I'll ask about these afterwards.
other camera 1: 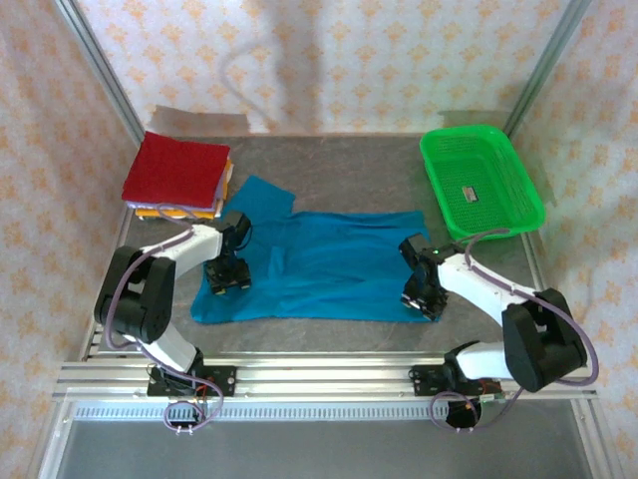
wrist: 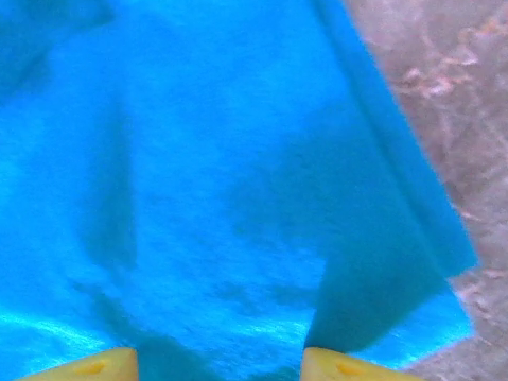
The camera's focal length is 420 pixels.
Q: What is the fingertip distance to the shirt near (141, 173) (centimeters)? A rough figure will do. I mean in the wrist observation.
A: The shirt near (141, 173) is 5 cm away.
